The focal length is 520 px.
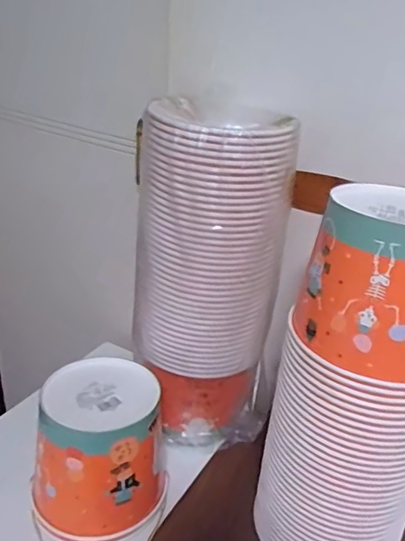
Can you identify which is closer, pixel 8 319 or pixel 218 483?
pixel 218 483

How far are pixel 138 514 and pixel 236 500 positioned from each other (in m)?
0.132

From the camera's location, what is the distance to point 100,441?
0.530m

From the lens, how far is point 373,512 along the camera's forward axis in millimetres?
524

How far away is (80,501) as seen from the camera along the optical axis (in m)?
0.545

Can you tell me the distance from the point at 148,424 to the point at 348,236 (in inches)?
11.50

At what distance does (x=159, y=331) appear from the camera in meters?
0.620

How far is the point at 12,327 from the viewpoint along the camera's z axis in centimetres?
116.2

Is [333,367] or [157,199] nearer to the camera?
[333,367]

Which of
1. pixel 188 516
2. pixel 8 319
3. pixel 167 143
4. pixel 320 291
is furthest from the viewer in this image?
pixel 8 319

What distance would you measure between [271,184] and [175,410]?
1.044ft

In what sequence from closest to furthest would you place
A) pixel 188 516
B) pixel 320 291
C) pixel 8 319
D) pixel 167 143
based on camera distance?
pixel 320 291 → pixel 167 143 → pixel 188 516 → pixel 8 319

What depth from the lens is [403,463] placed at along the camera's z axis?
20.04 inches

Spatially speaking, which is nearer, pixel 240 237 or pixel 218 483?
pixel 240 237

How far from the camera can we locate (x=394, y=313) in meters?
0.414

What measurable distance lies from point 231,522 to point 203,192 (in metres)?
0.387

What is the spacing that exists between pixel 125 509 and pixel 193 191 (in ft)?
1.138

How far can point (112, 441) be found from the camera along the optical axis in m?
0.530

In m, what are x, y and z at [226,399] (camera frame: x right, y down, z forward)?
(0.031, 0.168, 0.675)

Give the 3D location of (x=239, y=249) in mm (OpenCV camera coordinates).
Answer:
(41, -24, 566)

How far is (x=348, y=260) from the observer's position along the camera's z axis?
0.426m

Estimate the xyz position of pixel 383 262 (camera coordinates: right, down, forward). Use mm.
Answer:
(143, -7, 406)

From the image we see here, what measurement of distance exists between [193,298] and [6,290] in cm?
68.1
